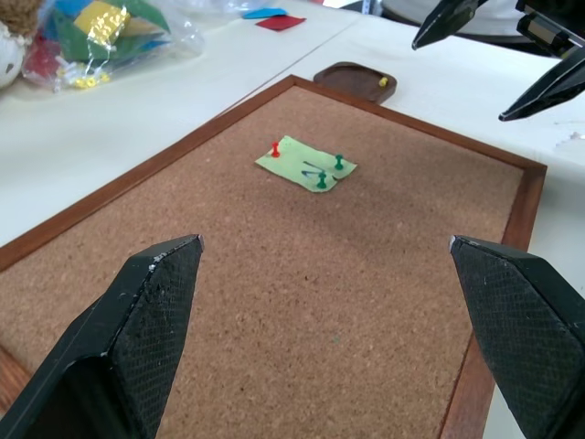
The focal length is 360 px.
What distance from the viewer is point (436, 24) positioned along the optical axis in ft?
0.759

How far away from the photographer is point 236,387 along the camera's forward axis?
184 millimetres

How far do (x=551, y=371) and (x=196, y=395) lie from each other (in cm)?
16.3

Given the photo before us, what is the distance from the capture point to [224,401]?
179mm

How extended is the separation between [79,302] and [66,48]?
1.036 ft

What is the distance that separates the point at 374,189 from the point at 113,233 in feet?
0.669

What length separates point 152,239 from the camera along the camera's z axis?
0.823 feet

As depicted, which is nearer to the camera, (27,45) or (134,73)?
(27,45)

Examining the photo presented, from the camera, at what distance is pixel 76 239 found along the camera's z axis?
0.813ft

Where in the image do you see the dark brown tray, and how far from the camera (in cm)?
[356, 80], 44.5 cm

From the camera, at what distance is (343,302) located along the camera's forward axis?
223 millimetres

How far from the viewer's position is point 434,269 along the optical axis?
24.5 cm

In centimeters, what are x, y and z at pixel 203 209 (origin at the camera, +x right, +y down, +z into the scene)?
(-6.8, -0.9, 27.3)

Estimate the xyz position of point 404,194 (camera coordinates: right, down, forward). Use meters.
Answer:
(0.093, -0.023, 0.300)

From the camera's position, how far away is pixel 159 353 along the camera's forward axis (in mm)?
73

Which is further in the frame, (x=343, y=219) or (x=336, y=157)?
(x=336, y=157)

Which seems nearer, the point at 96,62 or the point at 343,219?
the point at 343,219

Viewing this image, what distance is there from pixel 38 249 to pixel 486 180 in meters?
0.357

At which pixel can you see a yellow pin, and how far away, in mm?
(383,82), 435 mm
